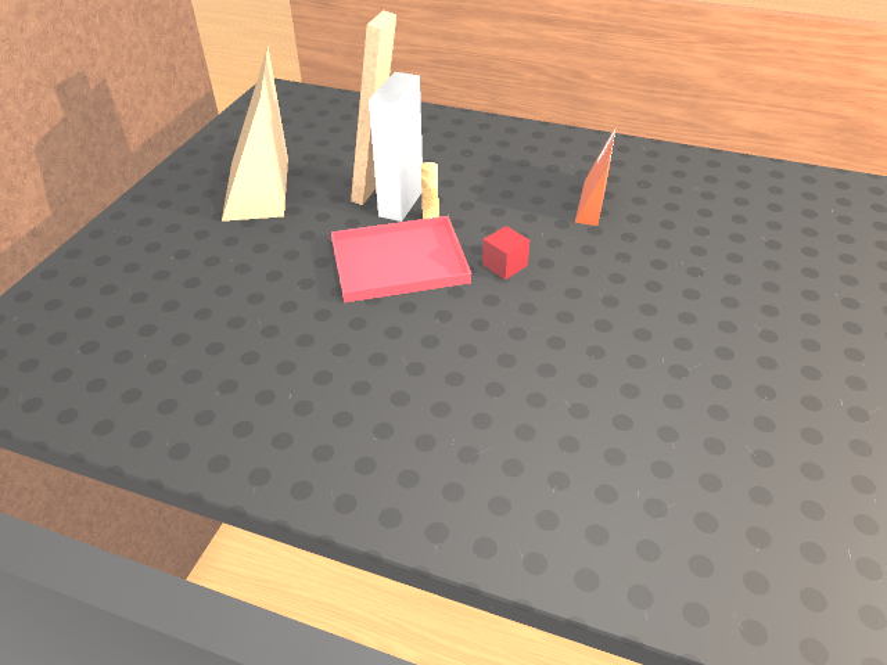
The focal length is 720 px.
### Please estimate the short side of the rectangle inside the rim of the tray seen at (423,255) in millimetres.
109 mm

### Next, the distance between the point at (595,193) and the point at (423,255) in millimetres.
216 mm

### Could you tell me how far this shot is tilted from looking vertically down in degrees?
46 deg

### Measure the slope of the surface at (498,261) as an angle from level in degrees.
90 deg

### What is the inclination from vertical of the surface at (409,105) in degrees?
0 deg

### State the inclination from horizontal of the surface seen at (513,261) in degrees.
90 deg

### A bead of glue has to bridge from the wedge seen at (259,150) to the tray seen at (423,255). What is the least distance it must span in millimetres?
83 mm

